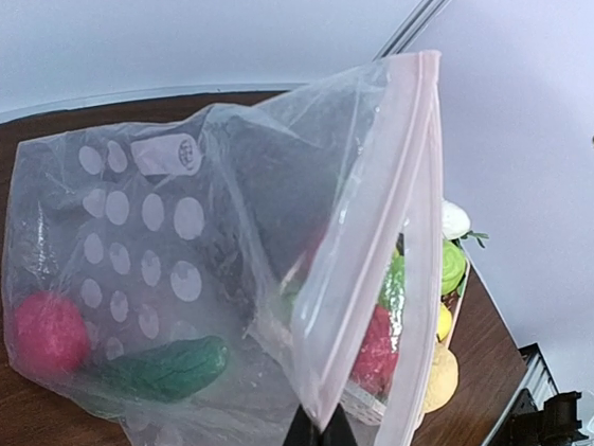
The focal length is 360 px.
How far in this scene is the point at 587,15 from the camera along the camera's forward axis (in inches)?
15.33

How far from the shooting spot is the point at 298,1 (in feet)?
1.598

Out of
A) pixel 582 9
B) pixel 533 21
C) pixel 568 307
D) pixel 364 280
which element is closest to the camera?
pixel 364 280

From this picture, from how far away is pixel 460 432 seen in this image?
1.399 ft

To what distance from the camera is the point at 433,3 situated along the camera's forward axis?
1.937ft

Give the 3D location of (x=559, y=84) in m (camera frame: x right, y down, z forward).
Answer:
(0.452, -0.247, 0.469)

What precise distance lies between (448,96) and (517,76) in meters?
0.154

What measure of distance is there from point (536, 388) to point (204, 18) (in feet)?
2.896

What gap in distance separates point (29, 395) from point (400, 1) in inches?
31.94

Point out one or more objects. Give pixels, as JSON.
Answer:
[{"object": "pinkish zipper strip", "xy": [392, 244]}]

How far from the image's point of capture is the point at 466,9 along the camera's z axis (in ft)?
1.840

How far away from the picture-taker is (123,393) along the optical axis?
0.596ft

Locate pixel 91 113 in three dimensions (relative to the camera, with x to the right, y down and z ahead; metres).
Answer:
(-0.283, -0.150, 0.419)

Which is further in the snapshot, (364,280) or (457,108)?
(457,108)

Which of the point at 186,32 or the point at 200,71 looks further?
the point at 200,71

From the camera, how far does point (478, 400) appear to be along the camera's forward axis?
472mm

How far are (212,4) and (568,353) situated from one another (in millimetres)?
888

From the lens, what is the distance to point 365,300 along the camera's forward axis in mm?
60
